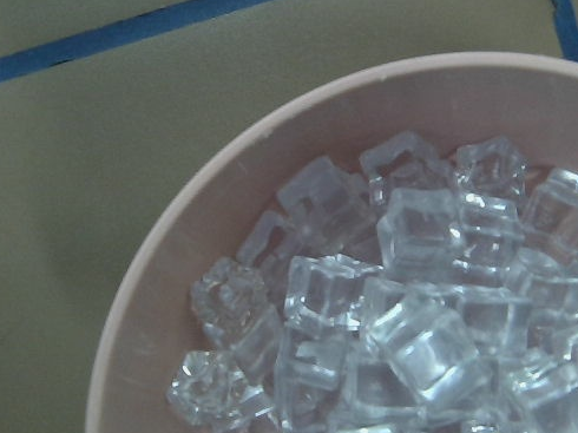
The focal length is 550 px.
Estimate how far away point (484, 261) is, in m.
0.178
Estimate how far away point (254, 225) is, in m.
0.188
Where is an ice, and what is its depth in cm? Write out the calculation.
Position in the image: (419, 231)
Endpoints: (421, 191), (421, 279)
Span in the image = 279 - 191 = 88 px
True span ≈ 2.8 cm
Distance from the camera = focal length * true span / span in the image = 550 * 2.8 / 88 = 17.5 cm
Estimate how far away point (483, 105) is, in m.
0.160
